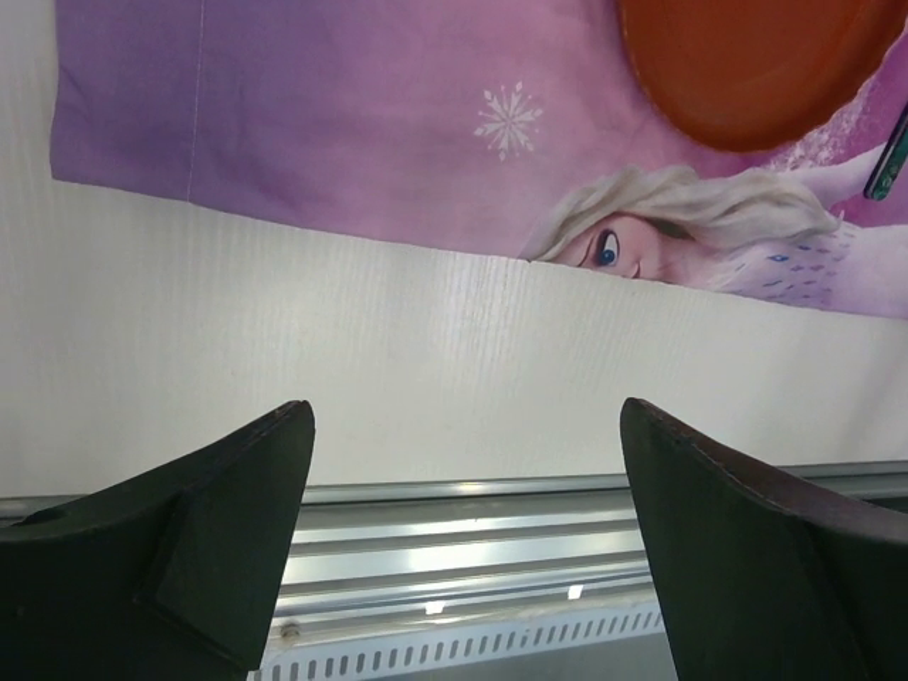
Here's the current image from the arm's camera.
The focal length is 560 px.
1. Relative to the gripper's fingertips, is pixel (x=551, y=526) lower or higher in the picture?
In the picture, pixel (x=551, y=526) appears lower than the gripper's fingertips.
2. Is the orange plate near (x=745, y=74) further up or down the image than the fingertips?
In the image, the orange plate near (x=745, y=74) appears further up.
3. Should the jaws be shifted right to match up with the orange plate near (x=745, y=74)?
Yes.
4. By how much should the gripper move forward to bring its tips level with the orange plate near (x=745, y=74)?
Something like 8.3 in.
